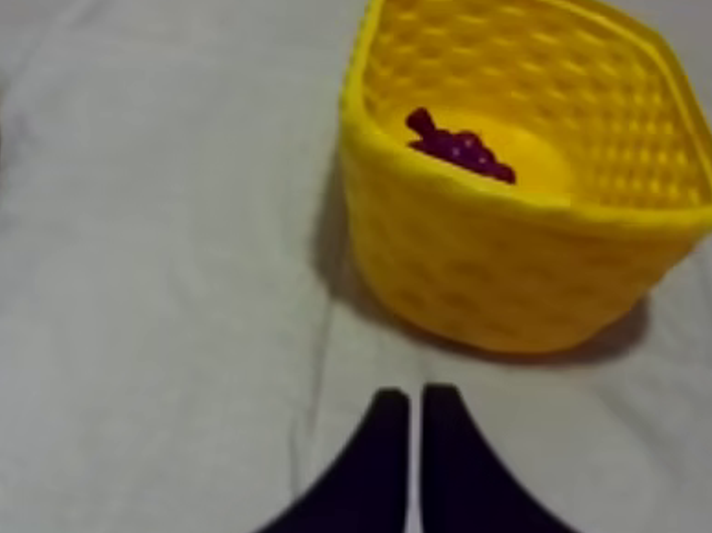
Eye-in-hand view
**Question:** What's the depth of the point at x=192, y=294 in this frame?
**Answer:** About 32.7 cm

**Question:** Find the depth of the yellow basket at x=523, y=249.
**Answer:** About 25.9 cm

